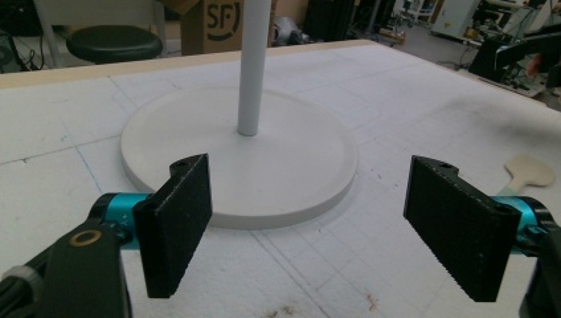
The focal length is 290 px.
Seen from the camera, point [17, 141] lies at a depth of 0.23 m.
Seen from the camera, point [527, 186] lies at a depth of 0.29 m.
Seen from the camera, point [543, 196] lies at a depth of 0.28 m.
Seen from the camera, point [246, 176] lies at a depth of 0.22 m.
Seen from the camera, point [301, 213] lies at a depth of 0.20 m.
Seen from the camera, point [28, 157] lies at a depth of 0.21 m.
